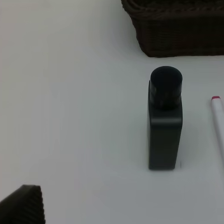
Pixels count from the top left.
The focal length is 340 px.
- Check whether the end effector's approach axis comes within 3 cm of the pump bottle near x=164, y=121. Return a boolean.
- False
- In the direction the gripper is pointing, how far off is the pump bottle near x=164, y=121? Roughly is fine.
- The pump bottle near x=164, y=121: 8 in.
